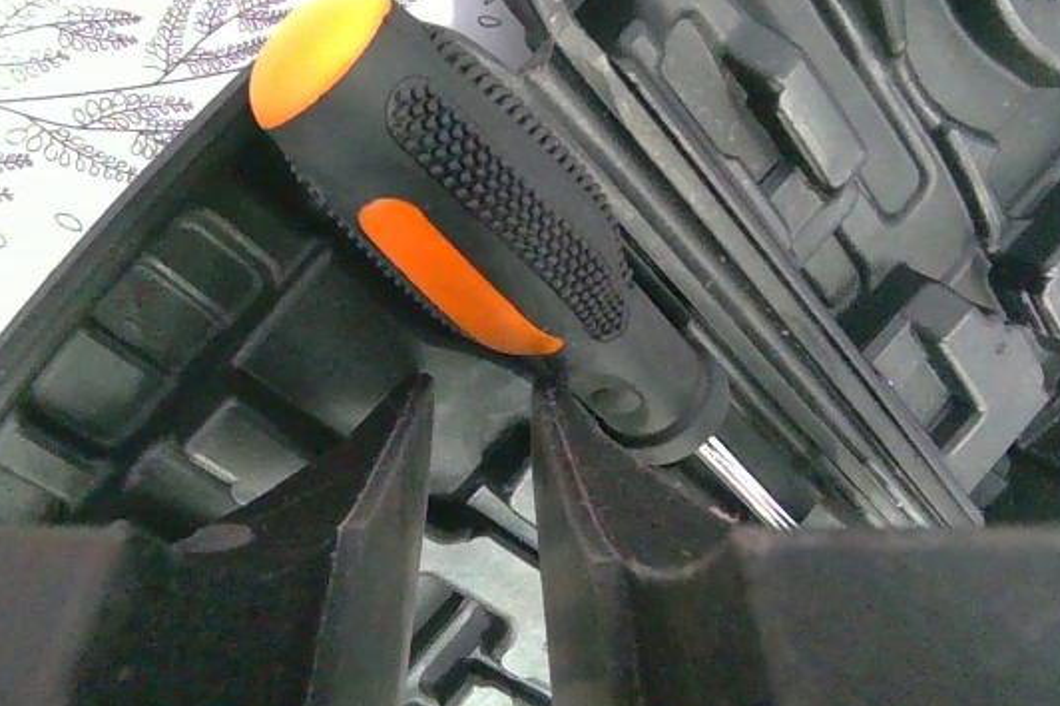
Tell me if the orange-and-black screwdriver is wider than 0.042 meters. True or false?

false

